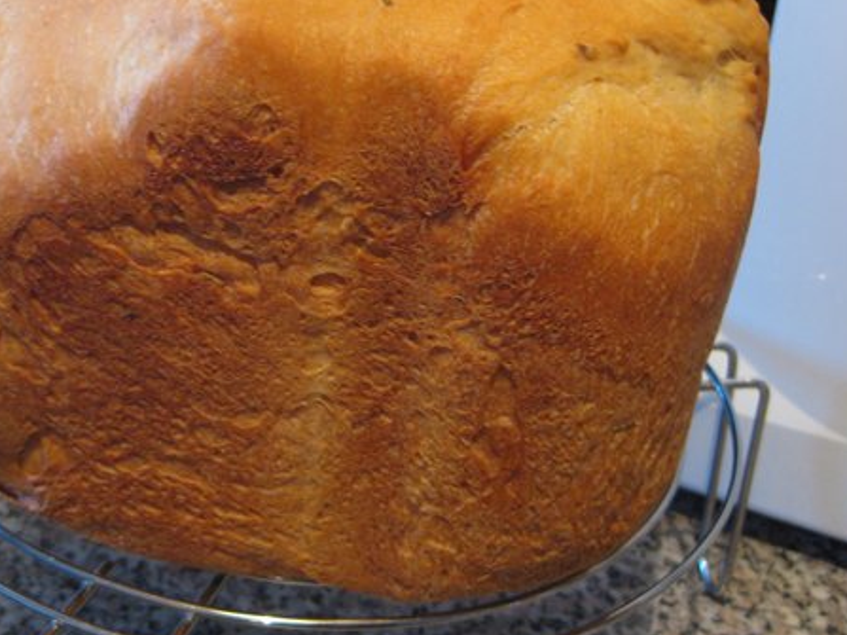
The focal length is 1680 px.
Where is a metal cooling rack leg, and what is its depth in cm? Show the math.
Pixel: (739, 497)
Endpoints: (711, 596), (755, 381)
Span in the image = √((755 − 711)² + (596 − 381)²) = 219 px
True span ≈ 6.0 cm
Distance from the camera = focal length × true span ÷ span in the image = 1680 × 6.0 ÷ 219 = 46.0 cm
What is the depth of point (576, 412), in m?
0.350
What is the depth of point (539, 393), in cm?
34.8
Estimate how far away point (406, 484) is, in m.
0.366
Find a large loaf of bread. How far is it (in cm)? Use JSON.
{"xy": [334, 215], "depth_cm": 34.5}
